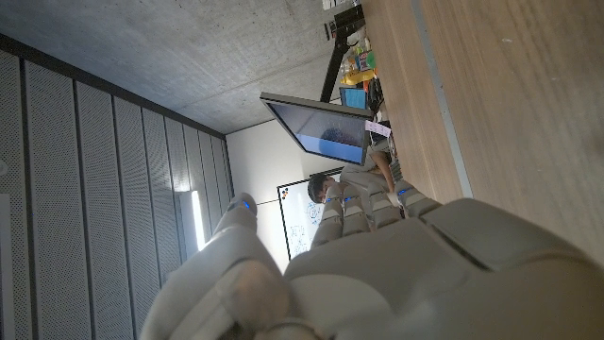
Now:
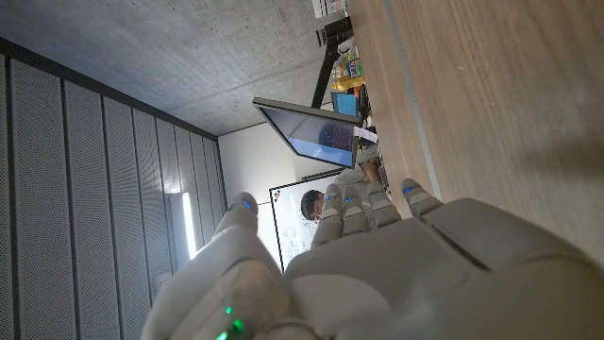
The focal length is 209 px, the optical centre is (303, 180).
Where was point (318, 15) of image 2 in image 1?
[326, 7]
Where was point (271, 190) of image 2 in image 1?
[279, 188]
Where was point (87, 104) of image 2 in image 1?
[98, 104]
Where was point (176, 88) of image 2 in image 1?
[184, 86]
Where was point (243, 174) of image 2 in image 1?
[251, 172]
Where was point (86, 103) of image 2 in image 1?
[97, 103]
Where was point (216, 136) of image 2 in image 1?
[224, 134]
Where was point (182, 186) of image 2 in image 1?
[191, 184]
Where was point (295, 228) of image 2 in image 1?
[303, 226]
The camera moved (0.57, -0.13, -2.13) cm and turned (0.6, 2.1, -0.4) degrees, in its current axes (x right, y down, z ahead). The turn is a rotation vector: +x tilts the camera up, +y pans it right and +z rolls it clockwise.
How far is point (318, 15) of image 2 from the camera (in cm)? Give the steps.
Match in image 1: (326, 7)
Lens distortion: small, but non-square pixels can throw off triangulation
Depth by eye ~ 95.4 cm
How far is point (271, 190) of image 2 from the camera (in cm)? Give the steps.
Match in image 1: (279, 188)
Lens distortion: small
Without the rotation = (279, 188) rotated by (-0.6, -2.1, 0.4) degrees = (271, 190)
Shift in x = 271 - 271 = 0 px, too small to triangulate
Depth by eye ~ 207.2 cm
